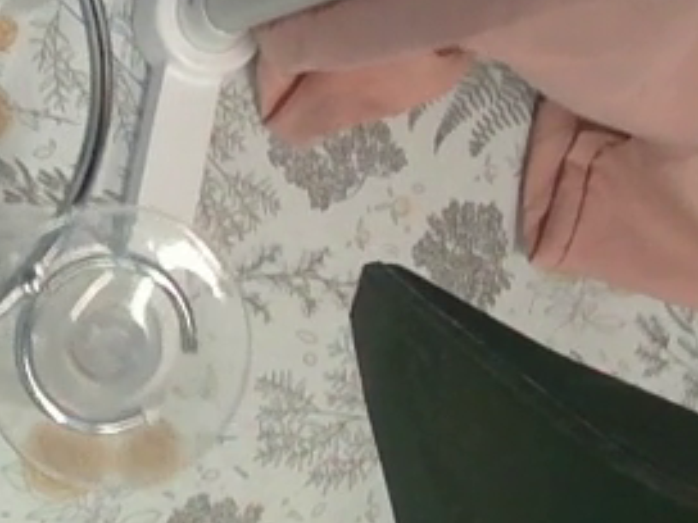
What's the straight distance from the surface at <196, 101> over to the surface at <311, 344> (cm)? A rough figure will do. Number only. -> 14
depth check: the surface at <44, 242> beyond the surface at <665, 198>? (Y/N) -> N
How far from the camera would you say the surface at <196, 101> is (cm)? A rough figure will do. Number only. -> 51
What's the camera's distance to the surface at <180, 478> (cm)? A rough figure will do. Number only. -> 53
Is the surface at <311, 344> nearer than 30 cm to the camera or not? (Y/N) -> N
